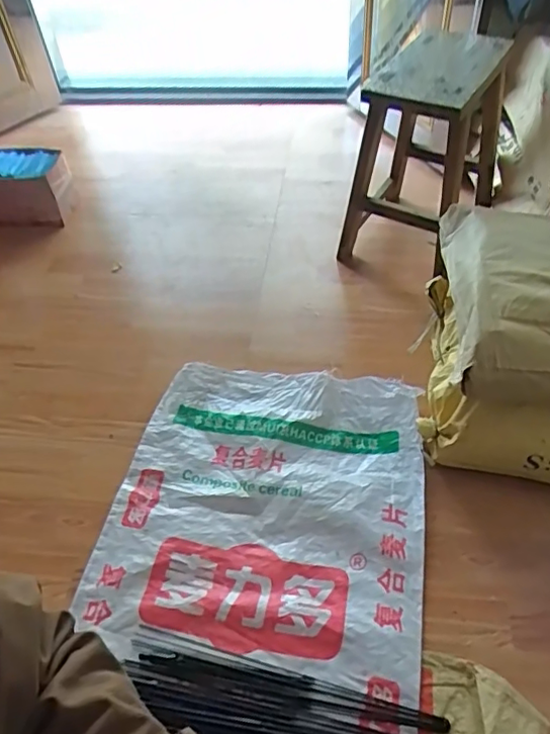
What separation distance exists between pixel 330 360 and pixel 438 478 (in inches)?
17.22

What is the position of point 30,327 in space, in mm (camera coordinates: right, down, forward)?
(-694, -113, 1619)

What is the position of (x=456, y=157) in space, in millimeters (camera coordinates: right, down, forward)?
(434, -501, 1362)

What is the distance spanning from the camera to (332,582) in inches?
42.00

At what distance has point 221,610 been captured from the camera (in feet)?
3.426

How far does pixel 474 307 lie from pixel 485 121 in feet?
2.472

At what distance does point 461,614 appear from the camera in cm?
103.0

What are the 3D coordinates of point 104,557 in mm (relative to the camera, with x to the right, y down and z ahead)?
(-339, 379, 1133)

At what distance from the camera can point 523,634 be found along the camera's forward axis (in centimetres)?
99.7

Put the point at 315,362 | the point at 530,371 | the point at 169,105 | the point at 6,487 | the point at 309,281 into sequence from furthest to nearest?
the point at 169,105
the point at 309,281
the point at 315,362
the point at 6,487
the point at 530,371

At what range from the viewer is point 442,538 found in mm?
1117

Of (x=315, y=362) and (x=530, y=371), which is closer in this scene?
(x=530, y=371)

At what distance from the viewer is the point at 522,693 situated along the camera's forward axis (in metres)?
0.933

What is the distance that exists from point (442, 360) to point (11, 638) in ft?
3.659

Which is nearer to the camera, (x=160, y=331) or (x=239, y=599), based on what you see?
(x=239, y=599)

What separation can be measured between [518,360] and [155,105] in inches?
77.44

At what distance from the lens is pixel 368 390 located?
1344 millimetres

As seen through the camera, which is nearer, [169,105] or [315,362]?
[315,362]

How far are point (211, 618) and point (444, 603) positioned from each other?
1.401 ft

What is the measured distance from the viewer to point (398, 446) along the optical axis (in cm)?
125.2

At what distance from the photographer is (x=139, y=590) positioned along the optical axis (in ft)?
3.572

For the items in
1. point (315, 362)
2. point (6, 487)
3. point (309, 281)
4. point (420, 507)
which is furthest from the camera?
point (309, 281)

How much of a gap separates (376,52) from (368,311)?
52.65 inches
